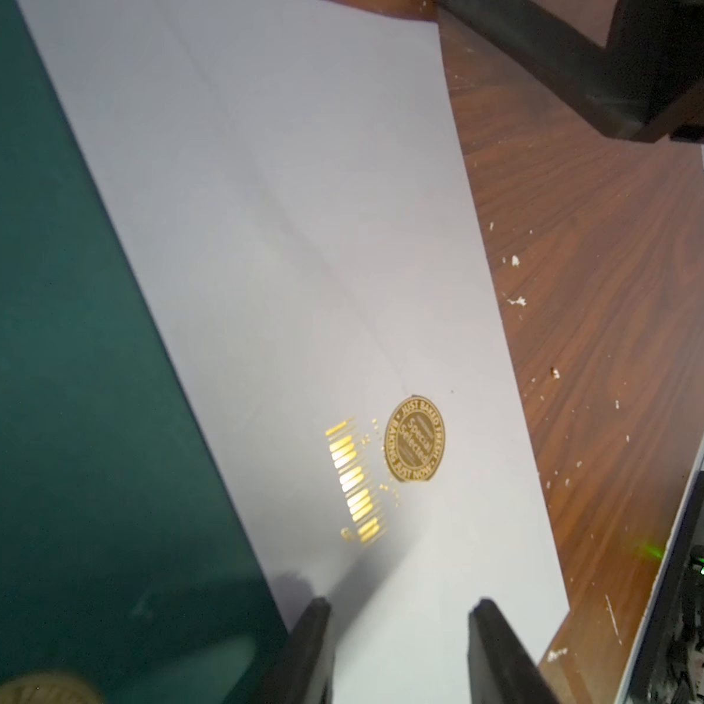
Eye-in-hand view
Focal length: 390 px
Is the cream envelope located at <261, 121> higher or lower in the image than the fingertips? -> higher
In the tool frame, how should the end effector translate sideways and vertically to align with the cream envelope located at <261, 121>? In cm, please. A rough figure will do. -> left by 3 / up by 10
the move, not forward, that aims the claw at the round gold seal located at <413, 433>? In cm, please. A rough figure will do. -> right by 1 / up by 2
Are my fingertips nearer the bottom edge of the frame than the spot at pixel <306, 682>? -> no
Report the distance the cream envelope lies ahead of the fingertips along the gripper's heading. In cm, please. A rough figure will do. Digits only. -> 4
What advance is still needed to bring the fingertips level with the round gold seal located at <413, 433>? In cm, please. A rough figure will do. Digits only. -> 4
